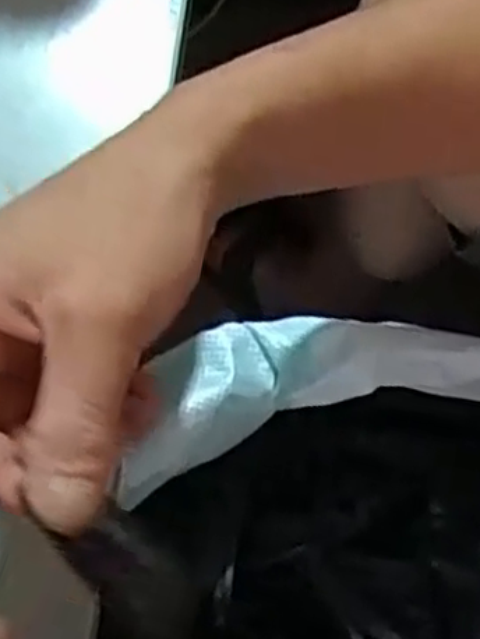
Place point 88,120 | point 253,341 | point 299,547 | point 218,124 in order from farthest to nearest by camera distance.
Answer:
point 299,547 > point 253,341 > point 88,120 > point 218,124

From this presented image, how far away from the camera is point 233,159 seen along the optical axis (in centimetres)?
29.8

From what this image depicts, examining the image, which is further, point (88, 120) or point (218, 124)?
point (88, 120)

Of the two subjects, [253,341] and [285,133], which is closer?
[285,133]

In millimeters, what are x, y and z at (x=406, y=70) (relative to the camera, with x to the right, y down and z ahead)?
(60, -89, 318)

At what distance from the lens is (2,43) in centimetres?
39.0

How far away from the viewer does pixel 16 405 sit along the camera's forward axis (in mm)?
288

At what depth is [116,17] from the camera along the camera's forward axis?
38.6cm

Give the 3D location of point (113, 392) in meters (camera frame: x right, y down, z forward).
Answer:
(-0.035, 0.020, 0.259)

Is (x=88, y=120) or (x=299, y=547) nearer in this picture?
(x=88, y=120)

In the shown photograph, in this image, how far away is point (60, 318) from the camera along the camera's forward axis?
25.6 centimetres

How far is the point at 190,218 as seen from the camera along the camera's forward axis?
0.280 meters

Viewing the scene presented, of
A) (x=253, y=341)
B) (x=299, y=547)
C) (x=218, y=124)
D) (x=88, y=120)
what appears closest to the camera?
(x=218, y=124)

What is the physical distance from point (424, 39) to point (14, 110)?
17.3 cm

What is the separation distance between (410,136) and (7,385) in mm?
172

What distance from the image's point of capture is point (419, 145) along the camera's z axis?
0.346 metres

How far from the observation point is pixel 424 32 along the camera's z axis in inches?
12.60

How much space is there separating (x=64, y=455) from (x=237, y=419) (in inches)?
6.90

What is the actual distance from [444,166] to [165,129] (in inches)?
4.90

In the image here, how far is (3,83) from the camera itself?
0.386 meters

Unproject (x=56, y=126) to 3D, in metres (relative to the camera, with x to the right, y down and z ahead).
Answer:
(-0.076, -0.081, 0.379)

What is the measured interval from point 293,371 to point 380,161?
0.390 ft

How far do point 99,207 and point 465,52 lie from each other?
0.146 metres
